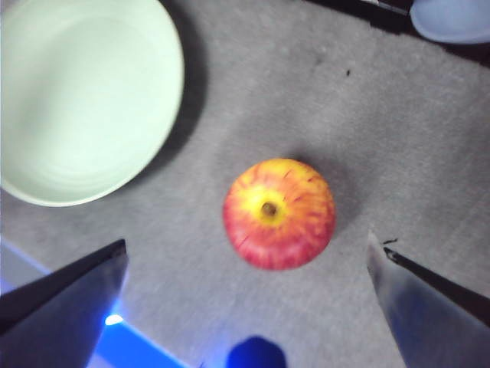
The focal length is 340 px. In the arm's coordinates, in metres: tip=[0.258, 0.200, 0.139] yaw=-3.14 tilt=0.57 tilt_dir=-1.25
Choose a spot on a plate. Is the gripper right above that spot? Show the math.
Plate: pixel (93, 69)
Where the gripper would land: (273, 247)
Offset right in the picture ≈ -0.171 m
Offset up in the picture ≈ 0.154 m
Picture right, in the arm's axes = (cos(yaw), sin(yaw)) = (cos(-3.14), sin(-3.14)) = (-1.000, -0.002)
Picture up, in the arm's axes = (-sin(yaw), cos(yaw)) = (0.002, -1.000)
Move = offset right * picture right + offset up * picture up = -0.171 * (-1.000, -0.002) + 0.154 * (0.002, -1.000) = (0.171, -0.154) m
New position = tip + move = (0.258, 0.200) + (0.171, -0.154) = (0.429, 0.046) m
Distance to move = sqrt(0.171^2 + (-0.154)^2) = 0.230 m
Lined up (within 0.02 m)? 0.230 >= 0.02, so no
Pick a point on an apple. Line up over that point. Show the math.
Apple: pixel (278, 207)
Where the gripper would land: (273, 247)
Offset right in the picture ≈ 0.002 m
Offset up in the picture ≈ 0.024 m
Picture right, in the arm's axes = (cos(yaw), sin(yaw)) = (cos(-3.14), sin(-3.14)) = (-1.000, -0.002)
Picture up, in the arm's axes = (-sin(yaw), cos(yaw)) = (0.002, -1.000)
Move = offset right * picture right + offset up * picture up = 0.002 * (-1.000, -0.002) + 0.024 * (0.002, -1.000) = (-0.002, -0.024) m
New position = tip + move = (0.258, 0.200) + (-0.002, -0.024) = (0.256, 0.176) m
Distance to move = sqrt((-0.002)^2 + (-0.024)^2) = 0.024 m
Already lined up (within 0.02 m)? 0.024 >= 0.02, so no
